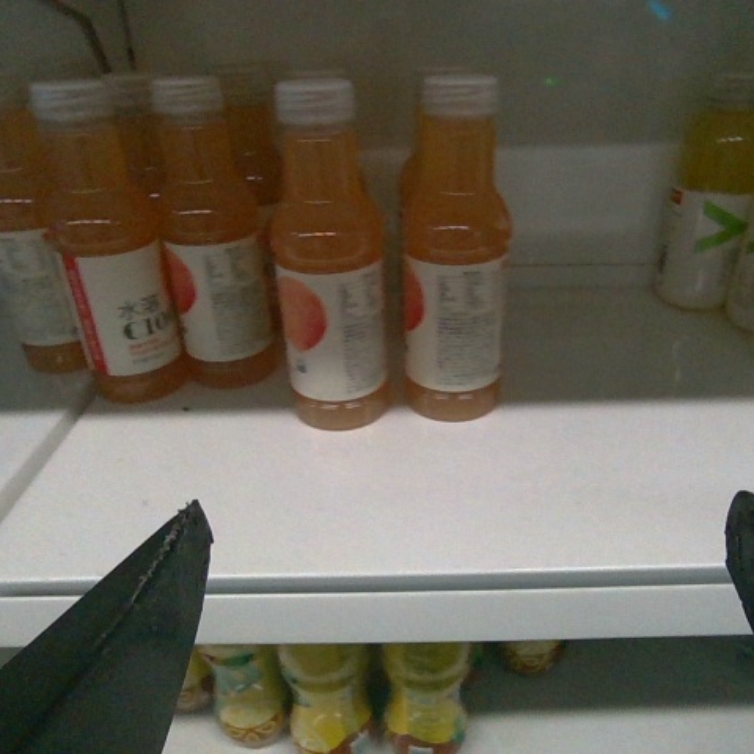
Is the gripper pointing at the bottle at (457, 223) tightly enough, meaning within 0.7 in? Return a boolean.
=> False
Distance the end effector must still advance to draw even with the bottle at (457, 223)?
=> Approximately 27.1 cm
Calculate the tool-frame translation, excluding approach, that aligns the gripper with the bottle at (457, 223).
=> Right by 2.1 cm / down by 2.6 cm
